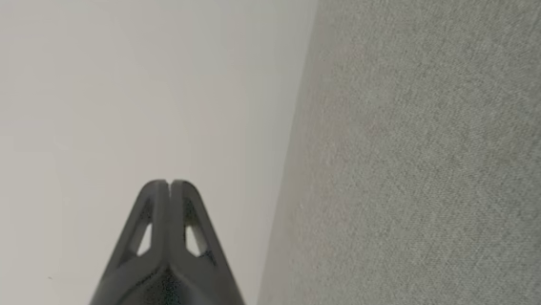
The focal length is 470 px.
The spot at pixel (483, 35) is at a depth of 20.7 cm.
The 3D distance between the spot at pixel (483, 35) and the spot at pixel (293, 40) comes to 45.8 cm.
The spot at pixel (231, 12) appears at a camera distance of 60.8 cm.
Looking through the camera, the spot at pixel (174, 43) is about 60.4 cm away.
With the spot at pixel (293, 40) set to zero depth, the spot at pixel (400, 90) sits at -38.6 cm.
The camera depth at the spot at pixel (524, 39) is 18.8 cm.
